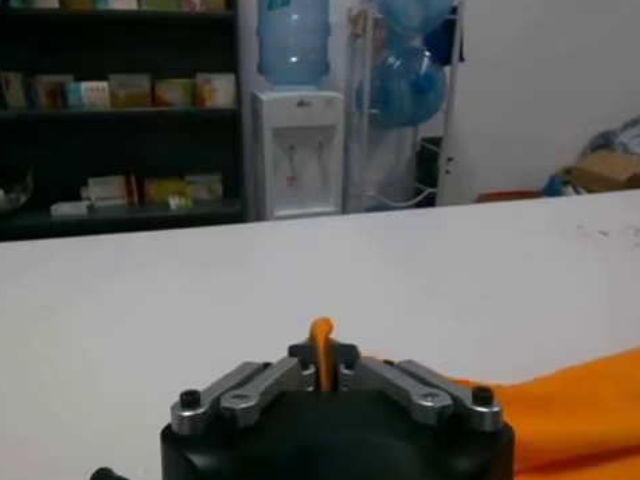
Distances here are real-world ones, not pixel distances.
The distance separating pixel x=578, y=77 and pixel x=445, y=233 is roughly 1.99m.
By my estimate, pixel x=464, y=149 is 2.14m from the camera.
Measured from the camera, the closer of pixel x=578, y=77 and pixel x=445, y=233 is pixel x=445, y=233.
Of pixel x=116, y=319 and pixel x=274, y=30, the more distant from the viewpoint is pixel x=274, y=30.
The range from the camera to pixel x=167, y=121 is 1.74m.
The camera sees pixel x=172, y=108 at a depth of 1.52m.
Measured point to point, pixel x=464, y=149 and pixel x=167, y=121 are 1.35m apart.
